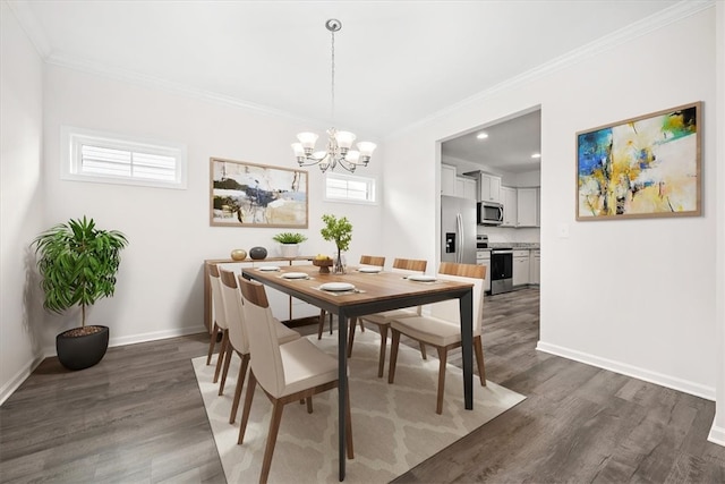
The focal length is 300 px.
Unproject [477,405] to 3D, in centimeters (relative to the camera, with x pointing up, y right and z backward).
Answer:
(-107, 75, -197)

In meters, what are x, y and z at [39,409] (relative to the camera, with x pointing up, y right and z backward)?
(-1.06, -2.05, -1.91)

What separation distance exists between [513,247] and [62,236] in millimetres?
7093

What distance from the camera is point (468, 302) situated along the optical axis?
1.90 meters

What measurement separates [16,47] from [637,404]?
5.09 meters

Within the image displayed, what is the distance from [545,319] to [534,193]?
4784 mm

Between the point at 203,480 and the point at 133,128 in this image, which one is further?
the point at 133,128

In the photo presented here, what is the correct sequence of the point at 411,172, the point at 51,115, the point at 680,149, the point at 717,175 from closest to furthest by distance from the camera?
1. the point at 717,175
2. the point at 680,149
3. the point at 51,115
4. the point at 411,172

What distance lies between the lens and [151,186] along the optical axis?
3242mm

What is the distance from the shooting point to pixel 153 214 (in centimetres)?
326

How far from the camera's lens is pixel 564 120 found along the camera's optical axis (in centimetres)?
285

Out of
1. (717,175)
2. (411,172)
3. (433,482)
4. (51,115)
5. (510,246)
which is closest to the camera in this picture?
(433,482)

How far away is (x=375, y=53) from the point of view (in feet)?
9.17

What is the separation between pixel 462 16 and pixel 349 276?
2.19m

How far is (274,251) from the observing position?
161 inches

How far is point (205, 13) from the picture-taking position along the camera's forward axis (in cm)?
229

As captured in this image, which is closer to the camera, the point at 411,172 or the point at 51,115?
the point at 51,115

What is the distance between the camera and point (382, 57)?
9.35 ft

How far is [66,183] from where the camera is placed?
286cm

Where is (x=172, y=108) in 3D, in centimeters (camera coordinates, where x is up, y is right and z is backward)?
(150, -213, -338)

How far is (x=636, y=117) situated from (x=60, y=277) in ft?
15.6

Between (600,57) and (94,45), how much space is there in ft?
14.6
